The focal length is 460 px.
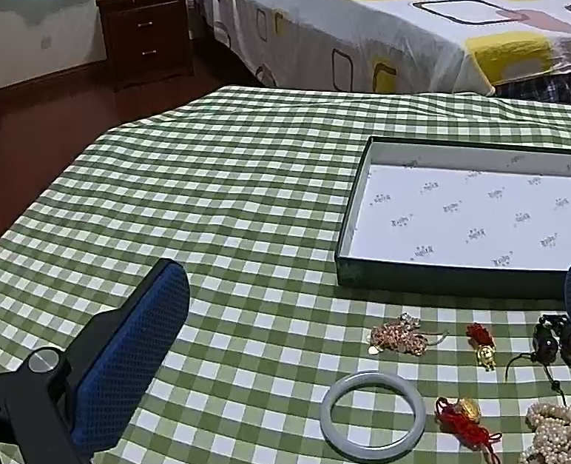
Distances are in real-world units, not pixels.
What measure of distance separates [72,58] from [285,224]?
2360 millimetres

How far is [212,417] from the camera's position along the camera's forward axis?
0.981 feet

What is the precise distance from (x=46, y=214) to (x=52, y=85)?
217.7 cm

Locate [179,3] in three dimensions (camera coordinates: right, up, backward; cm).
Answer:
(-56.1, 106.9, -198.5)

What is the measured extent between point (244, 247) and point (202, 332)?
4.13 inches

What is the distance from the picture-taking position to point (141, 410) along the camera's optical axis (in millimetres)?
305

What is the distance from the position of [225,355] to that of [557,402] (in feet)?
0.796

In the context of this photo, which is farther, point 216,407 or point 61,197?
point 61,197

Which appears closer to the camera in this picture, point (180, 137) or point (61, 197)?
point (61, 197)

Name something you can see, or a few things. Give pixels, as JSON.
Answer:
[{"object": "pale jade bangle", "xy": [373, 415]}]

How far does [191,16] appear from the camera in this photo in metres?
2.300

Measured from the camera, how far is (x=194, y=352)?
344mm

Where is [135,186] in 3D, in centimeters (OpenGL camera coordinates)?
(-18.4, 4.8, -53.5)

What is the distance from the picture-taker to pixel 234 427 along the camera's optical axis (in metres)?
0.292

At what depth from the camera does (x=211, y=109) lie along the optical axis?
0.725m

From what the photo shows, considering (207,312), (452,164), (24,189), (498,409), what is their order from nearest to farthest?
(498,409), (207,312), (452,164), (24,189)

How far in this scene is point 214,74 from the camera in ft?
7.168

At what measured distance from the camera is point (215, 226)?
1.514ft
